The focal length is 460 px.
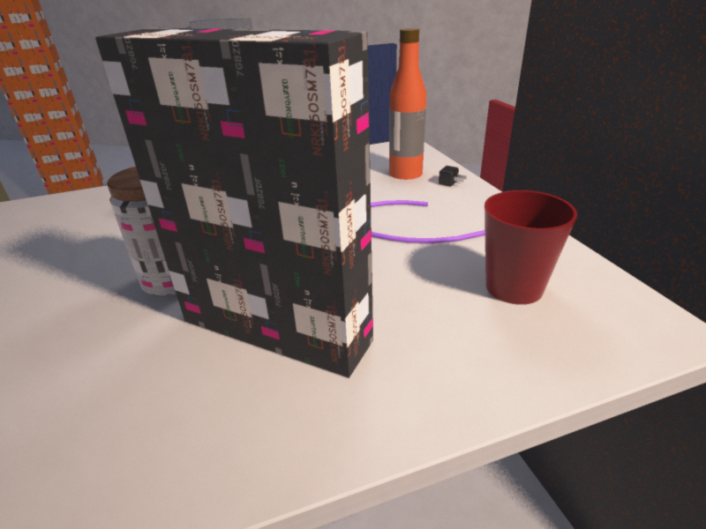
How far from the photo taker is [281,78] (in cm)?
28.8

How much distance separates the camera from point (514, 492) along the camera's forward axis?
1.25m

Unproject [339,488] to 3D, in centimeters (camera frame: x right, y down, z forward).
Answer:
(-1.0, 16.2, 32.9)

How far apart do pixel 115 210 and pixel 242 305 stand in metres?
0.18

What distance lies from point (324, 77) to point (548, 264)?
307 millimetres

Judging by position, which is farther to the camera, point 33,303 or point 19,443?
point 33,303

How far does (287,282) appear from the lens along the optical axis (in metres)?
0.39

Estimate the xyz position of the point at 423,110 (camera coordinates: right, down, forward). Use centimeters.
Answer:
(11.4, -25.0, 73.8)

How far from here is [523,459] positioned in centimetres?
133.2

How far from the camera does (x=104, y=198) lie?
2.541 feet

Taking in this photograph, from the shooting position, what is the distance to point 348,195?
1.084 ft

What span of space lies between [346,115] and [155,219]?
0.728ft

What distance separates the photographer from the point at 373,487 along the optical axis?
0.33m

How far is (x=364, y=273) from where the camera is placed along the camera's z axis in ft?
1.29

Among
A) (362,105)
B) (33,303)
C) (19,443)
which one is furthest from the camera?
(33,303)

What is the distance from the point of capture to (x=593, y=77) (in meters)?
0.82

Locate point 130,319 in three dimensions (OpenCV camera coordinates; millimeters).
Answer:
(-245, 61, 500)

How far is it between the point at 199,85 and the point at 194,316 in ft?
0.81

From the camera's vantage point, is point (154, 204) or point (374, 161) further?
point (374, 161)

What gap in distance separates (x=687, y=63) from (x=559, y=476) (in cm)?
98.9

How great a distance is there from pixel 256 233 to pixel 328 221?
0.07 meters

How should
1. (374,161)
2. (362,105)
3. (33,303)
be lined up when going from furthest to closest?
(374,161) > (33,303) > (362,105)
